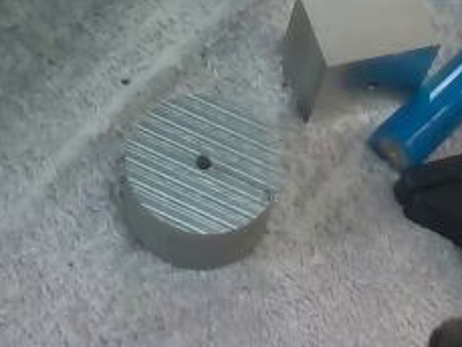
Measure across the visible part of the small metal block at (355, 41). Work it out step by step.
Real size ≈ 5.2 cm
Opposite edges: (283, 61), (431, 22)
Apparent size = √((431 - 283)² + (61 - 22)²) = 153 px
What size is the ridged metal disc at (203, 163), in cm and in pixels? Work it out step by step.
Real size ≈ 5.3 cm
Opposite edges: (168, 261), (225, 105)
Apparent size = √((225 - 168)² + (261 - 105)²) = 166 px
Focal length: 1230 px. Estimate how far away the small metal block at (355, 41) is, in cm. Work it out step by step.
Depth = focal length × real size / apparent size = 1230 × 5.2 / 153 = 41.8 cm
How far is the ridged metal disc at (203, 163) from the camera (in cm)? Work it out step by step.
Depth = focal length × real size / apparent size = 1230 × 5.3 / 166 = 39.3 cm
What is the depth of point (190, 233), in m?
0.374
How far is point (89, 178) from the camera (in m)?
0.412
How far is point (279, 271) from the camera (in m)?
0.397
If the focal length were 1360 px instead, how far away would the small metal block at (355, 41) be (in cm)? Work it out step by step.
Depth = focal length × real size / apparent size = 1360 × 5.2 / 153 = 46.2 cm
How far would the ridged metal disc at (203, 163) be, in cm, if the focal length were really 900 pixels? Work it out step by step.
Depth = focal length × real size / apparent size = 900 × 5.3 / 166 = 28.7 cm
